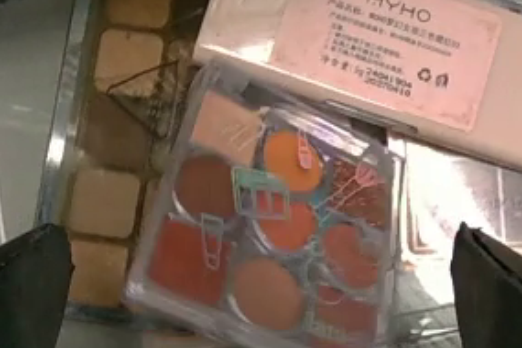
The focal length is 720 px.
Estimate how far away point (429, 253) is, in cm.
22.8
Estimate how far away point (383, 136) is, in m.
0.216
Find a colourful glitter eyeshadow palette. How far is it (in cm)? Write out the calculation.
Position in the image: (266, 250)
Endpoints: (245, 347), (331, 115)
Span in pixels = √((331 - 245)² + (347 - 115)²) = 247 px
Real span ≈ 6.7 cm
Depth = focal length × real span / span in pixels = 720 × 6.7 / 247 = 19.5 cm
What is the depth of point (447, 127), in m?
0.199
